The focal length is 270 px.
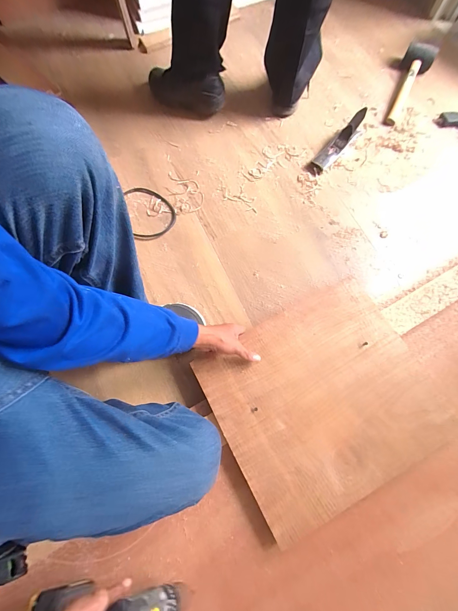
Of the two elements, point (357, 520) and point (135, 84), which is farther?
point (135, 84)

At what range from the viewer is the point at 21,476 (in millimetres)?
322

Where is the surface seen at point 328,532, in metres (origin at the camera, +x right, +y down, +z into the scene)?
(0.199, 0.454, 0.543)

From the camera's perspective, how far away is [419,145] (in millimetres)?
822

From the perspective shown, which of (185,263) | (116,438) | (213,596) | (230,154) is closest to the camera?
(116,438)

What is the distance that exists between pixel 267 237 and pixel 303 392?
1.403ft

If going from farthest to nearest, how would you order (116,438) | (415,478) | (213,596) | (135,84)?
(135,84), (415,478), (213,596), (116,438)

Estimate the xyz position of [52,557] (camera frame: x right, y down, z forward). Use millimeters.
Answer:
(-358, 510, 545)

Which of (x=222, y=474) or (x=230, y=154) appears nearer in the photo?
(x=222, y=474)

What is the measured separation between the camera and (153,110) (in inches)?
36.21

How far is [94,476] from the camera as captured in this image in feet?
1.118

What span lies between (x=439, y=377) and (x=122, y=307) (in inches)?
27.08

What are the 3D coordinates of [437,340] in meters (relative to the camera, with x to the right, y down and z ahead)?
(0.497, 0.082, 0.653)

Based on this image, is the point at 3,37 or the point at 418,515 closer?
the point at 418,515

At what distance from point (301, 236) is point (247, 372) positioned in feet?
1.356

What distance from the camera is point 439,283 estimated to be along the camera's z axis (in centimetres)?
67.8

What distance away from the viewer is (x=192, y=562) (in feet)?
1.746

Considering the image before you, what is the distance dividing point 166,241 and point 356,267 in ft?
1.729

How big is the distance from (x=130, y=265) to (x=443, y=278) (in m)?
0.734

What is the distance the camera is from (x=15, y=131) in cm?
21.6

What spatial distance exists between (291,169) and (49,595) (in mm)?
1087

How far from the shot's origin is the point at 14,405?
315 millimetres

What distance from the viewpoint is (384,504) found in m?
0.550
